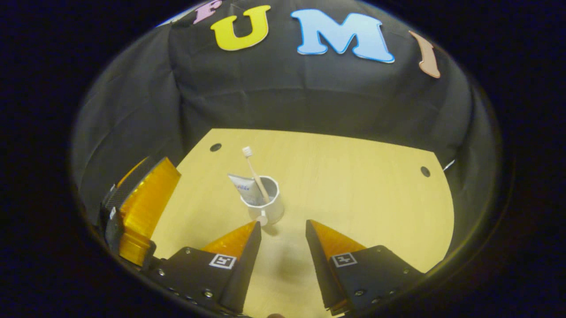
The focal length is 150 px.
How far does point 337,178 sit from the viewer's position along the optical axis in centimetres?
40.1

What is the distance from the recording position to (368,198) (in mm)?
339

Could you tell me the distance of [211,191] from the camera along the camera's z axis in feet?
1.319

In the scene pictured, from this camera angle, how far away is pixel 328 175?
16.33 inches

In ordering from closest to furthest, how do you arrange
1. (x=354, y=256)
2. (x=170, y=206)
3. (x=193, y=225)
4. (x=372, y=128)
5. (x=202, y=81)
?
(x=354, y=256) → (x=193, y=225) → (x=170, y=206) → (x=372, y=128) → (x=202, y=81)

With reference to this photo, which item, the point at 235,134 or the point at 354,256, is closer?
the point at 354,256

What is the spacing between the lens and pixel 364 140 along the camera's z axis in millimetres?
511

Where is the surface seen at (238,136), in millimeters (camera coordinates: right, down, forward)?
(-204, -134, 597)

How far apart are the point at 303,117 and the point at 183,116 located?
821 millimetres

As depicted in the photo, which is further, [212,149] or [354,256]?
[212,149]

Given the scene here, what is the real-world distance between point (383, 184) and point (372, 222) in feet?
0.477

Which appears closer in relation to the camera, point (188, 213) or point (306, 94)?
point (188, 213)

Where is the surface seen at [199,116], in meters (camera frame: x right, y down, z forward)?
(-0.570, -0.359, 0.782)

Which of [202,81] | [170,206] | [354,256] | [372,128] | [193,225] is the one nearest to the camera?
[354,256]

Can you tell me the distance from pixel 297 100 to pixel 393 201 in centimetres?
55.8

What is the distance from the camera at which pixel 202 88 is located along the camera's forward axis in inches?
23.84

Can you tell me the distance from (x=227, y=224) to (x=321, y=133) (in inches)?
22.13

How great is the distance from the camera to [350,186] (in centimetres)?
37.6

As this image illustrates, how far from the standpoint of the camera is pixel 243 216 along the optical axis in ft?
1.124

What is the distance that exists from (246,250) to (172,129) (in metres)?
0.916

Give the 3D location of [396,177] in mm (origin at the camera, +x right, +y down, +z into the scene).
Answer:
(380, 55, 364)

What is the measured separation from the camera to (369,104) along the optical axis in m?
0.434

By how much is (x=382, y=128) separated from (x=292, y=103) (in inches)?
16.17
